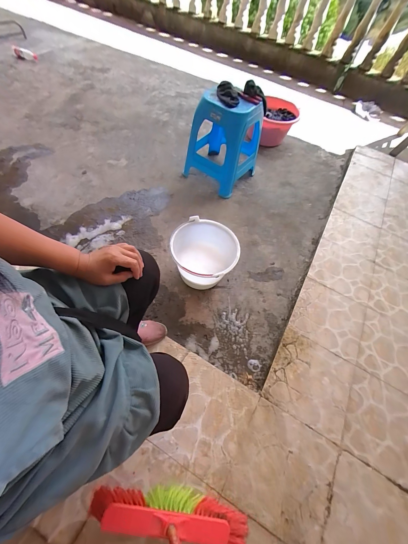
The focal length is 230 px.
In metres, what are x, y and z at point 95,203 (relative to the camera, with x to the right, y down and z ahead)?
(-0.589, -0.373, 1.257)

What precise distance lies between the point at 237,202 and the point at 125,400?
118.8 centimetres

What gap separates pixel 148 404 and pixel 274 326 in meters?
0.713

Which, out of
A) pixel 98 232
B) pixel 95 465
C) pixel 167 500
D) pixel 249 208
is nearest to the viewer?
pixel 95 465

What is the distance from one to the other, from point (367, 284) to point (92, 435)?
122.4cm

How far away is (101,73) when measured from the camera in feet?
6.430

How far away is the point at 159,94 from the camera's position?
1935 millimetres

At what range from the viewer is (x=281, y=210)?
4.484ft

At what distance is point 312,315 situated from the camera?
996 millimetres

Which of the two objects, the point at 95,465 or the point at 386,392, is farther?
the point at 386,392

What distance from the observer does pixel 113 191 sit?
1328 millimetres

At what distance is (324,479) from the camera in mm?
708

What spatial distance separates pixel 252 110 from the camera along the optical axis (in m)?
1.089

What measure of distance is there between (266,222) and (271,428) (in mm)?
960

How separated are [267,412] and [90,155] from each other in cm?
170.4

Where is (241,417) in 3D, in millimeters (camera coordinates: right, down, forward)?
(126, 483, 769)

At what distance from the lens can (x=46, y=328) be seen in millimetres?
318

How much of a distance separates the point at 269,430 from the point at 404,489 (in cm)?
43.8

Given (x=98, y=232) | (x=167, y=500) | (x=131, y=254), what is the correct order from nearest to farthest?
(x=131, y=254), (x=167, y=500), (x=98, y=232)

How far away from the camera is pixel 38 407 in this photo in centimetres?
27.4

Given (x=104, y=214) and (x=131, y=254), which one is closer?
(x=131, y=254)

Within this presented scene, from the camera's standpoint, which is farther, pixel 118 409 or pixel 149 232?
pixel 149 232

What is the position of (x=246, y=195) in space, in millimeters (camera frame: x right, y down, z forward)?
(258, -465, 1408)
